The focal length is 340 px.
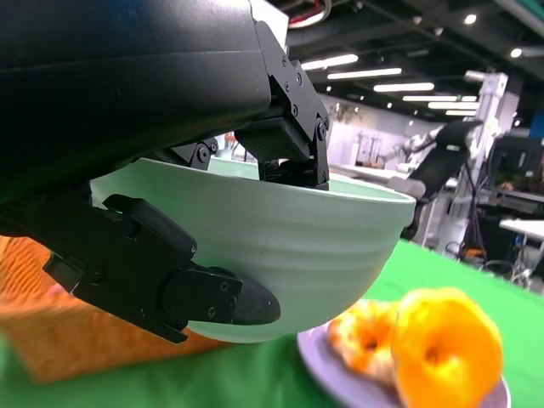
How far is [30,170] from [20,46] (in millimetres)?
16

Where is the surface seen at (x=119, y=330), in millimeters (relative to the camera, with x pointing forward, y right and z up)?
(273, -131, -104)

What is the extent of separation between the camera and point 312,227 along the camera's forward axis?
0.099m

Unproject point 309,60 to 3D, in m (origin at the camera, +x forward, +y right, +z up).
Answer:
(5.921, 0.563, 2.554)

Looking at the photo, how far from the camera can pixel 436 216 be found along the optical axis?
2710 mm

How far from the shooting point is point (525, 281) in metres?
2.385

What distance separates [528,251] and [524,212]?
1.290 ft

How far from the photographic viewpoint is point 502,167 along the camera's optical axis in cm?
292.9

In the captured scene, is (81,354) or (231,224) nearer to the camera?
(231,224)

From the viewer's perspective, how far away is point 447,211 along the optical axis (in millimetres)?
2617

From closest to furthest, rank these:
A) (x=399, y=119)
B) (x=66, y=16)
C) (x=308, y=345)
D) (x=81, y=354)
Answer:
1. (x=66, y=16)
2. (x=81, y=354)
3. (x=308, y=345)
4. (x=399, y=119)

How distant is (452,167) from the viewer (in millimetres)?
1990

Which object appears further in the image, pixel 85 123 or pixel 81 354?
pixel 81 354

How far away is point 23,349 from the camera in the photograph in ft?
0.808

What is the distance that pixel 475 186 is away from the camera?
2.452m

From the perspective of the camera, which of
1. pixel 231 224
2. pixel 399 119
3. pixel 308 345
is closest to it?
pixel 231 224

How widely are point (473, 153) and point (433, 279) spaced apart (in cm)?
195.1

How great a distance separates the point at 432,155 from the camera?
2133 millimetres

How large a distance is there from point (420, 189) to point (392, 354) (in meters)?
1.764

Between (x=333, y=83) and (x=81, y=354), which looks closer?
(x=81, y=354)

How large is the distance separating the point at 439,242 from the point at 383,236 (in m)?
2.873

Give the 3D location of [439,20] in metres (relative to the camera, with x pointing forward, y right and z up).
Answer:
(4.469, 2.191, 2.488)

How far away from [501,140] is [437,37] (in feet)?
8.502
